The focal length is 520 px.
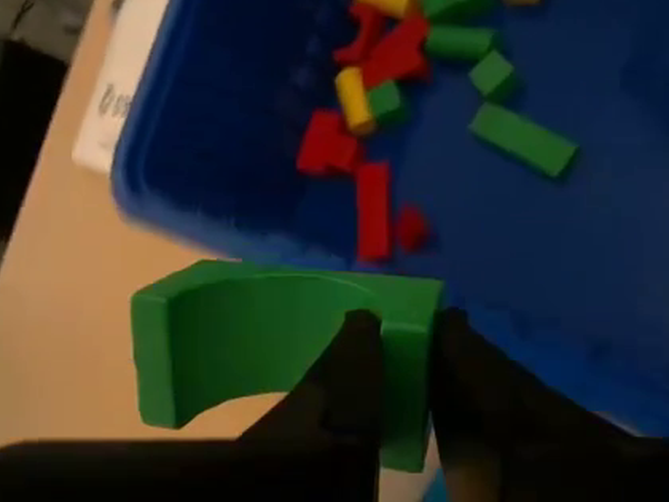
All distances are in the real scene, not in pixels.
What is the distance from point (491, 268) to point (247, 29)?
0.28m

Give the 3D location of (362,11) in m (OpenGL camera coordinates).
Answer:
(0.028, 0.238, -0.507)

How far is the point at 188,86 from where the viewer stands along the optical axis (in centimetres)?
39.9

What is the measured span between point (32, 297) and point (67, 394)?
0.21 meters

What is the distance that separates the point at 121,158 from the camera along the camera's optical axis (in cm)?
38.5

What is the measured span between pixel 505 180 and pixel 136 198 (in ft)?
0.97

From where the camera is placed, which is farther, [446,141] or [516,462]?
[446,141]

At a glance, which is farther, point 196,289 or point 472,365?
point 196,289

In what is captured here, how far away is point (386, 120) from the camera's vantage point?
491 mm

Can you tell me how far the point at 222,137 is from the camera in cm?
44.1

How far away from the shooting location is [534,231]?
1.365 feet

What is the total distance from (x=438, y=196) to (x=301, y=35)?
19.7 centimetres

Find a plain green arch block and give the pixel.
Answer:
(260,335)

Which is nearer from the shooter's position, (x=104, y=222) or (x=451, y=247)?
(x=451, y=247)

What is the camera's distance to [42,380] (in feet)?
2.76

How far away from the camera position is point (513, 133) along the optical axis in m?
0.42

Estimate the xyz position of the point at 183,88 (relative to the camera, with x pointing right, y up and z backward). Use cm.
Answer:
(-11.5, 12.4, -39.7)

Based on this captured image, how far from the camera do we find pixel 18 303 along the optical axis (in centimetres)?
92.7
